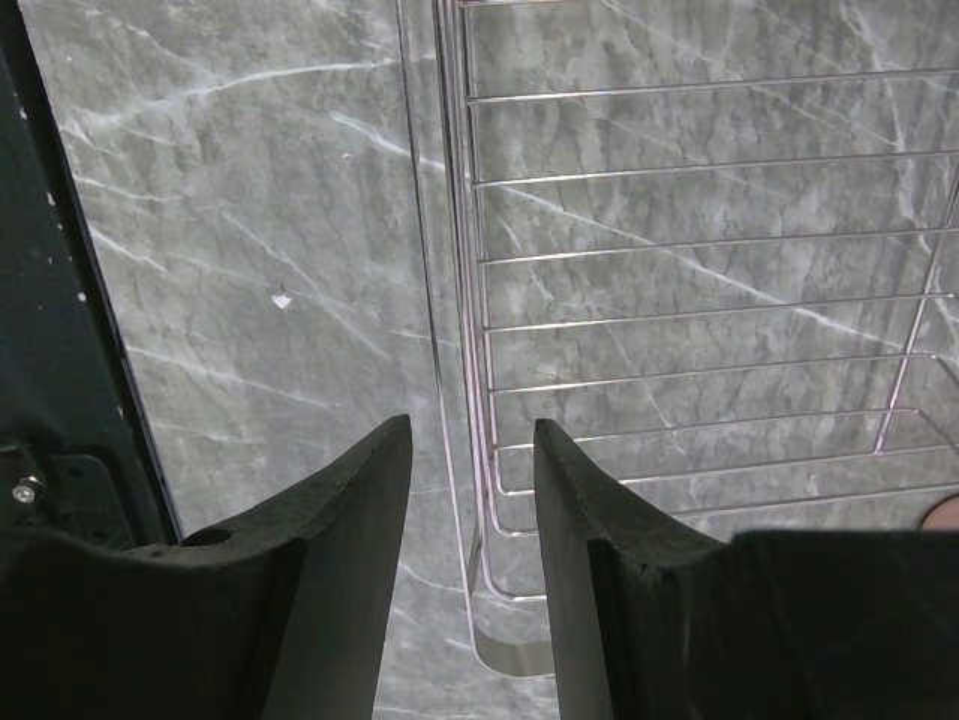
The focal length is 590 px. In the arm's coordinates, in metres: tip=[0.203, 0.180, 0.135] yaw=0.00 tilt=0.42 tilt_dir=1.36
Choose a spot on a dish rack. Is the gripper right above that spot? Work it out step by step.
Dish rack: at (790, 401)
Spot straight below the gripper: (456, 270)
Offset right in the picture ≈ 0.174 m
Offset up in the picture ≈ -0.078 m
Picture right, in the arm's axes = (cos(yaw), sin(yaw)) = (cos(0.00), sin(0.00)) = (1.000, 0.000)
Picture up, in the arm's axes = (-sin(yaw), cos(yaw)) = (0.000, 1.000)
Move = offset right × picture right + offset up × picture up = 0.174 × (1.000, 0.000) + (-0.078) × (0.000, 1.000) = (0.174, -0.078) m
Target = tip + move = (0.203, 0.180) + (0.174, -0.078) = (0.377, 0.102) m
Distance to move = √(0.174² + (-0.078)²) = 0.191 m
Lined up (within 0.02 m)? 0.191 ≥ 0.02, so no
